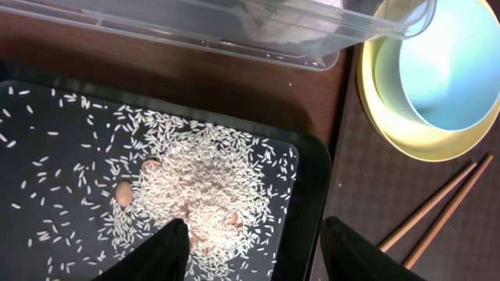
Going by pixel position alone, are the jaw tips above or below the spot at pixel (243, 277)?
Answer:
Above
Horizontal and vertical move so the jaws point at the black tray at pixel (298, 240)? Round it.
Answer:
Right 2 in, down 4 in
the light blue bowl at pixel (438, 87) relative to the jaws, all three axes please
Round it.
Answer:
Right 8 in, up 0 in, forward 8 in
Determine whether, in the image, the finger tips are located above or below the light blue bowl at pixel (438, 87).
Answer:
Below
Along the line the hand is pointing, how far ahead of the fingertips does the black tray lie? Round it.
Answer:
About 4 in
